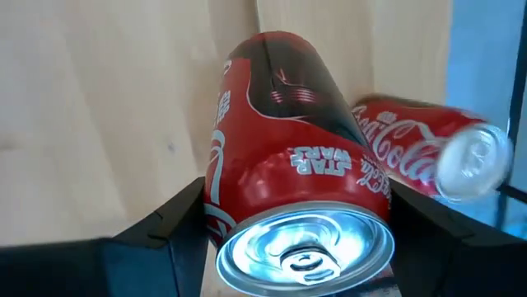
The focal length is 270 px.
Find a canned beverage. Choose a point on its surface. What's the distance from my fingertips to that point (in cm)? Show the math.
Where the fingertips would meet: at (288, 194), depth ≈ 10.9 cm
Canned beverage: at (297, 186), depth ≈ 7.1 cm
Ahead = object depth − fingertip depth = 7.1 − 10.9 = -3.8 cm
Right of the fingertips ≈ -0.1 cm
Down from the fingertips ≈ -0.8 cm
Distance = √(ahead² + right² + down²) = √((-3.8)² + (-0.1)² + (-0.8)²) = 3.9 cm
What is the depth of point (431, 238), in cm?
7.1
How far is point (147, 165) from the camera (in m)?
0.30
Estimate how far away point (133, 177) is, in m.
0.30
